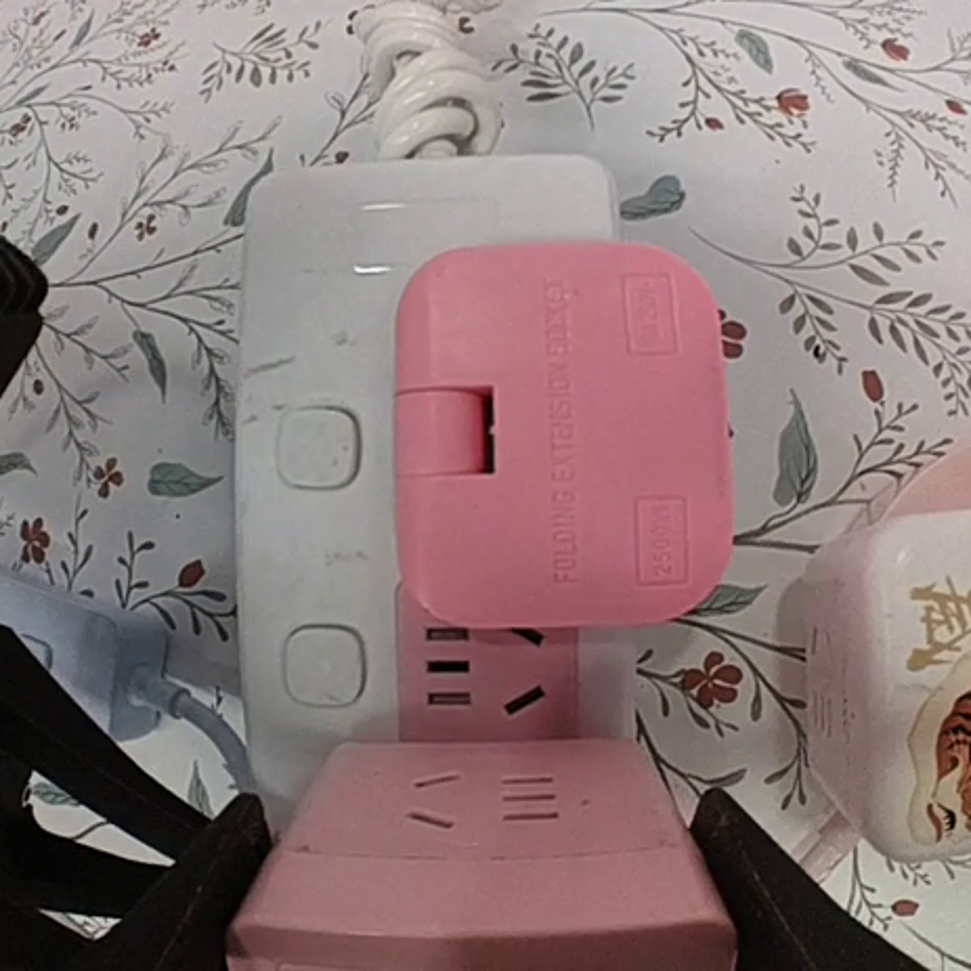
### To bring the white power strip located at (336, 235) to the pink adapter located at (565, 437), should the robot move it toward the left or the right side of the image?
Right

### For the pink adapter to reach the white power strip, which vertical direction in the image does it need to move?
Up

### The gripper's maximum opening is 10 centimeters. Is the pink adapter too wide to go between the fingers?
No

